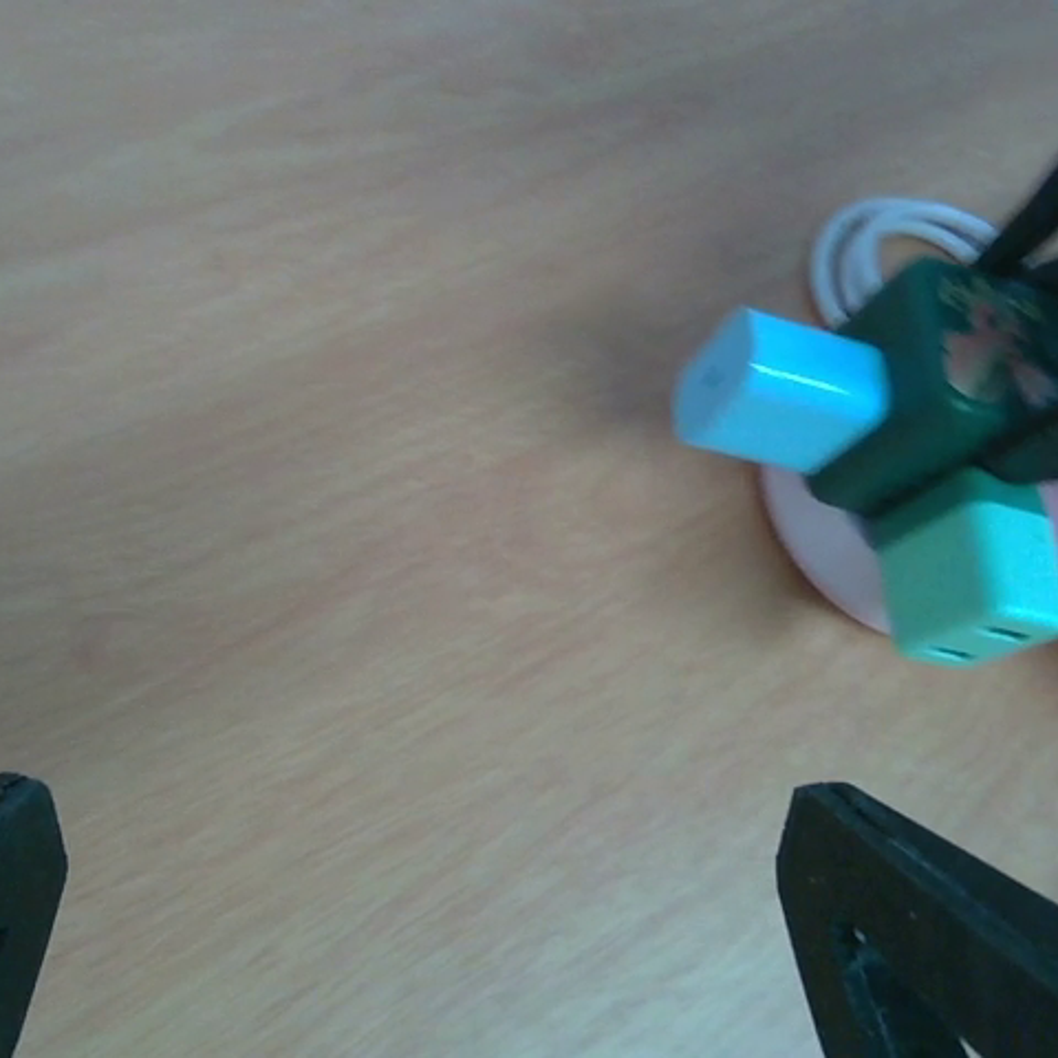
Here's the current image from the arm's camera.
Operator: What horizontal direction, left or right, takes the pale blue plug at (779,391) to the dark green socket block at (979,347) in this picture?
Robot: Right
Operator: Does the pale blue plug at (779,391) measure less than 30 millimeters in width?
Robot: Nope
